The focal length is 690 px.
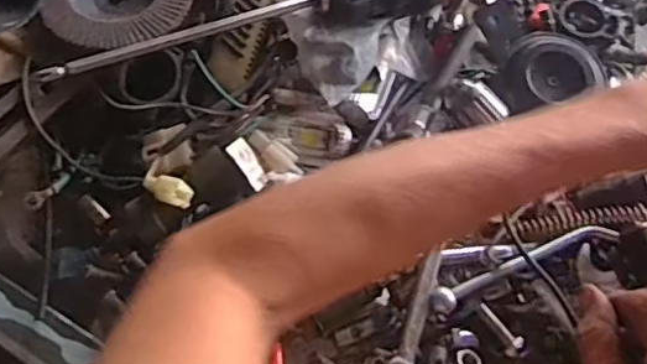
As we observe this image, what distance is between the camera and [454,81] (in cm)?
44.5

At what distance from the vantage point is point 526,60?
0.446 metres

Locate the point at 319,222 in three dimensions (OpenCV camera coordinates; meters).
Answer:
(-0.002, 0.015, 0.280)

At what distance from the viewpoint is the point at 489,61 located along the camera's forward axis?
18.82 inches

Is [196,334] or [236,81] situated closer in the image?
[196,334]

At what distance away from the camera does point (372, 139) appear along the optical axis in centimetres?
43.7

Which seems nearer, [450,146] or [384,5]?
[450,146]

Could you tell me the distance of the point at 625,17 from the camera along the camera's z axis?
0.511 metres

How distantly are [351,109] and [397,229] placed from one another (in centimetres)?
16.3

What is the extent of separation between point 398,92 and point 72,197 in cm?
21.6

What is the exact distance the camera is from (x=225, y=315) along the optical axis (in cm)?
26.4

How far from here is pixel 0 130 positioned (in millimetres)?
411

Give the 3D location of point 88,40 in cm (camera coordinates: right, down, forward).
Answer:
(-14.3, -8.6, 40.9)

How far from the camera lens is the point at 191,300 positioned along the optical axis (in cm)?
26.6

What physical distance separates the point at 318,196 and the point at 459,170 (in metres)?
0.059

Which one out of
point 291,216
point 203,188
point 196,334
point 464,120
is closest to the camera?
point 196,334

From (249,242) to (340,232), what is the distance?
0.037 m

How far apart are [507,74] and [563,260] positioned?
119 mm

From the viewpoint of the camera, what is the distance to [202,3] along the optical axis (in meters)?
0.453

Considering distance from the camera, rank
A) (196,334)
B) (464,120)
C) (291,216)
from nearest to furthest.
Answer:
(196,334) < (291,216) < (464,120)

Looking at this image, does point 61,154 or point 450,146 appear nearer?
point 450,146

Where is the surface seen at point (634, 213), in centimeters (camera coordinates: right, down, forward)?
(18.7, 1.7, 43.3)

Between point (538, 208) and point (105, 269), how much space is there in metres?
0.261
